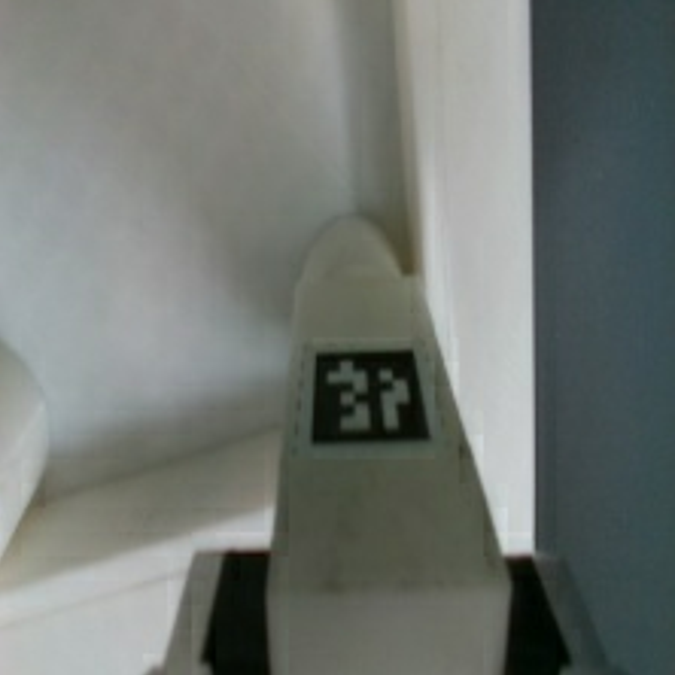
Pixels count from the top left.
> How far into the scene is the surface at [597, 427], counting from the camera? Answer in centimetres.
17.0
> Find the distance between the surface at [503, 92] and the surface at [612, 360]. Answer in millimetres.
84
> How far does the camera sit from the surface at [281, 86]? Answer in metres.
0.137
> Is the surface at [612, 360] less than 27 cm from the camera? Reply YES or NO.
YES
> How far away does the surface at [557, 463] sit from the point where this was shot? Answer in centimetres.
17.3
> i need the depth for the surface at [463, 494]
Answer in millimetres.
69
